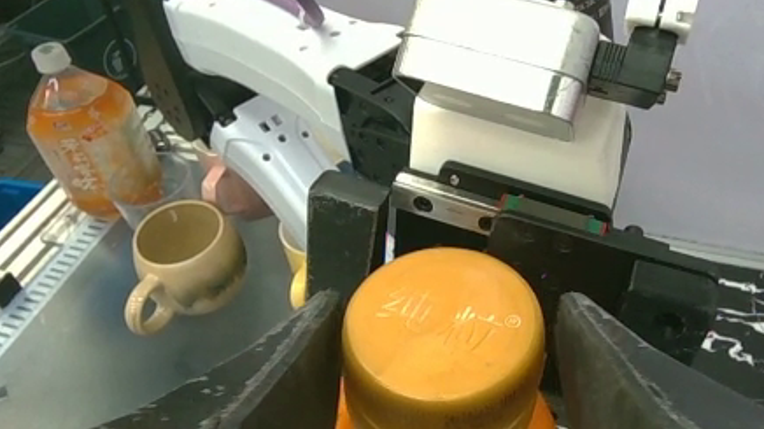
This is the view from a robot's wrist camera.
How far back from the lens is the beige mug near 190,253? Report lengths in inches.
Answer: 26.5 in or so.
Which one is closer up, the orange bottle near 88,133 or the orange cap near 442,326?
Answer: The orange cap is closer to the camera.
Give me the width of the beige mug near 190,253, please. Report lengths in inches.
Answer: About 3.8 in.
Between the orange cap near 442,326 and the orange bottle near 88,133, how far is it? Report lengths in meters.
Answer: My estimate is 0.685 m.
